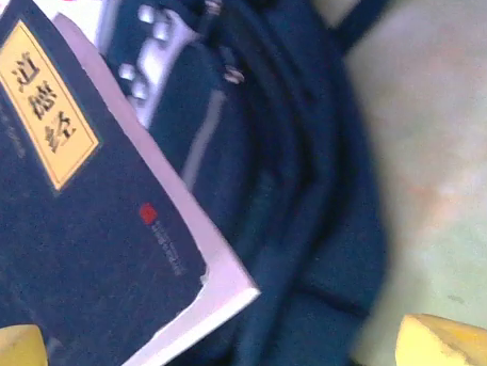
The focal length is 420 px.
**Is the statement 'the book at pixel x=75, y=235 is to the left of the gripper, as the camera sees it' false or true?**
True

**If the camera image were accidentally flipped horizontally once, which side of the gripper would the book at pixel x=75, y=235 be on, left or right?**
Right

